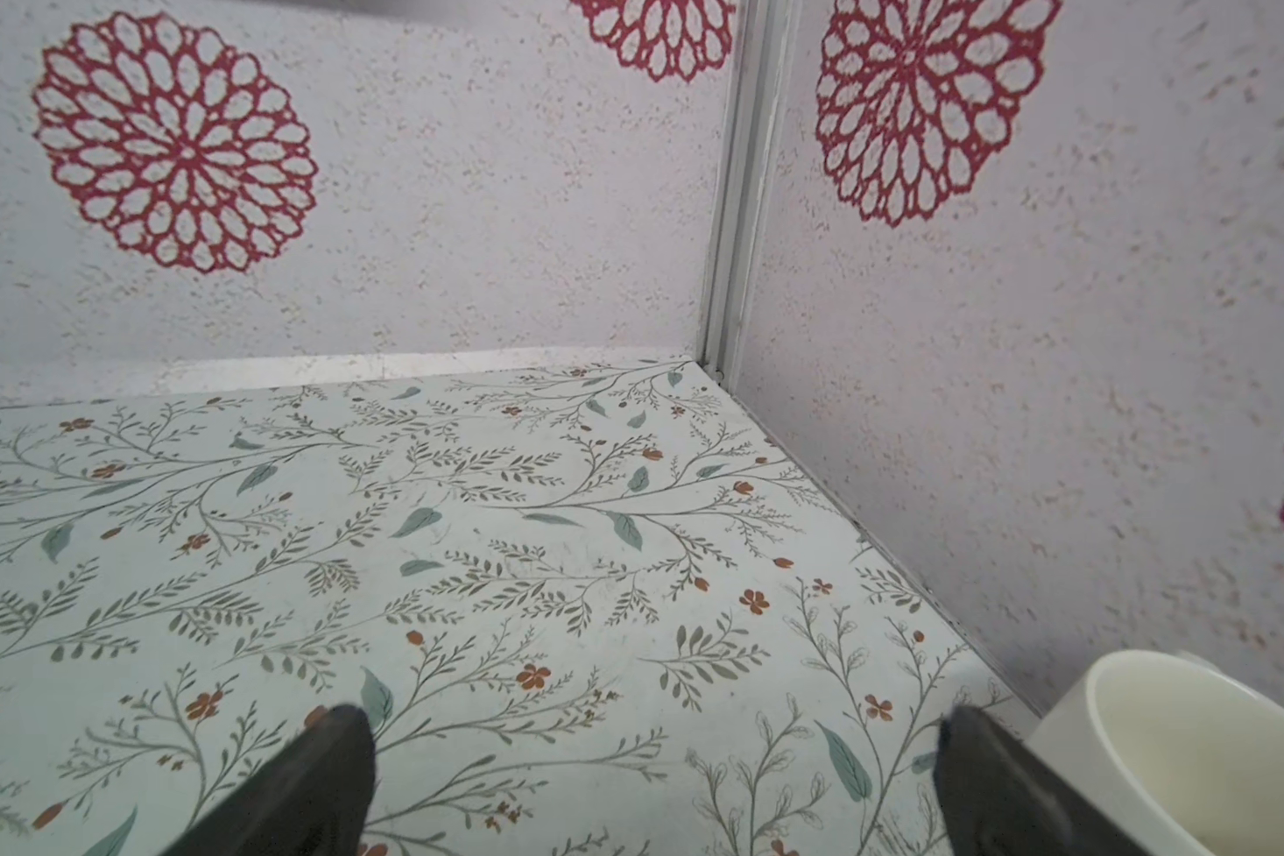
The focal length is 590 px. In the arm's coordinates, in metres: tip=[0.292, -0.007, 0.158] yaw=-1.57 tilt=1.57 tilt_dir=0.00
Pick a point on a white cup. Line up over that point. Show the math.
White cup: at (1243, 803)
Spot straight below the gripper: below the picture
Offset right in the picture ~ 0.192 m
Offset up in the picture ~ 0.049 m
Picture right, in the arm's axes = (cos(yaw), sin(yaw)) = (cos(-1.57), sin(-1.57)) = (0.001, -1.000)
Picture up, in the arm's axes = (-sin(yaw), cos(yaw)) = (1.000, 0.001)
Move = offset right * picture right + offset up * picture up = 0.192 * (0.001, -1.000) + 0.049 * (1.000, 0.001) = (0.049, -0.192) m
Target = tip + move = (0.292, -0.007) + (0.049, -0.192) = (0.341, -0.199) m
Length of the move = sqrt(0.049**2 + (-0.192)**2) = 0.198 m
Already lined up (within 0.02 m)? 0.198 >= 0.02, so no
